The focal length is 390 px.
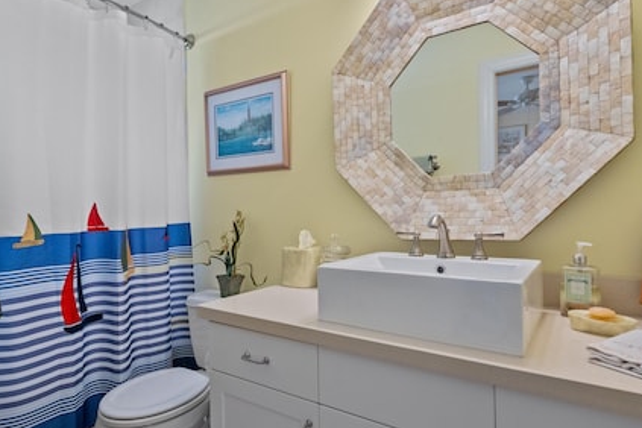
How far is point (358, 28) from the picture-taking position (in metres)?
1.59

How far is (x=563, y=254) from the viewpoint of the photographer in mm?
1212

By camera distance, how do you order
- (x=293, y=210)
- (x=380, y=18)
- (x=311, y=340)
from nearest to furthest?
(x=311, y=340) < (x=380, y=18) < (x=293, y=210)

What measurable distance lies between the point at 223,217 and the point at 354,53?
110 cm

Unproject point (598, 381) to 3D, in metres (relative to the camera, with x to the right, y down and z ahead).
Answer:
(0.51, 0.30, 0.71)

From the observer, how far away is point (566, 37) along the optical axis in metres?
1.17

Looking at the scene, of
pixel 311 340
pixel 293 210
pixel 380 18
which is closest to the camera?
pixel 311 340

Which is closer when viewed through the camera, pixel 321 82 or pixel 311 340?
pixel 311 340

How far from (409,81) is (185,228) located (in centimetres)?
145

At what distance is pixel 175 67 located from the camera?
219cm

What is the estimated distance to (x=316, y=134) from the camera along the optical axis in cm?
174

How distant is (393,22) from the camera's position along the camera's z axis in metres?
1.48

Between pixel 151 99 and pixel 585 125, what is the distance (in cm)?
193

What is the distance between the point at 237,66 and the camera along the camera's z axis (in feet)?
6.64

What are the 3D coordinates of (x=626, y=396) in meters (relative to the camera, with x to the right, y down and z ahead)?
(0.53, 0.32, 0.68)

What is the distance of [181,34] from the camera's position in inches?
89.8

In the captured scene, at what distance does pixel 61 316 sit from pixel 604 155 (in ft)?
6.88

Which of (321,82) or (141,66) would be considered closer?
(321,82)

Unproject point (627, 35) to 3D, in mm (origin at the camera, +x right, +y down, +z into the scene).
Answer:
(867, -505, 1085)

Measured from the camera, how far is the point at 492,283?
858mm

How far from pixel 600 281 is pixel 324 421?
0.90 metres

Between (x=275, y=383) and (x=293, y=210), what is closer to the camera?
(x=275, y=383)

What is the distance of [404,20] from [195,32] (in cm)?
132
